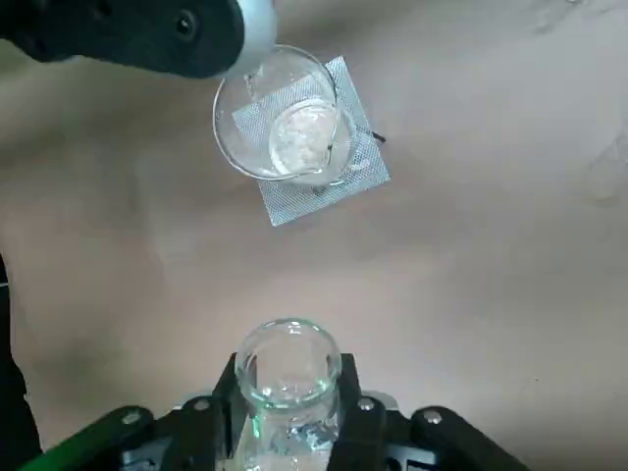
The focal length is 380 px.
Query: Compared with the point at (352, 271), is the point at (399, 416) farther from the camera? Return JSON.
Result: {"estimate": false}
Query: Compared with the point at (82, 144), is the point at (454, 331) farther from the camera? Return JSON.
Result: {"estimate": false}
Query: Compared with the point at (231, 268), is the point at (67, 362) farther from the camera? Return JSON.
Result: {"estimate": true}
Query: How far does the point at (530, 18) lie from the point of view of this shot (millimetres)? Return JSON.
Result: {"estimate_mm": 432}
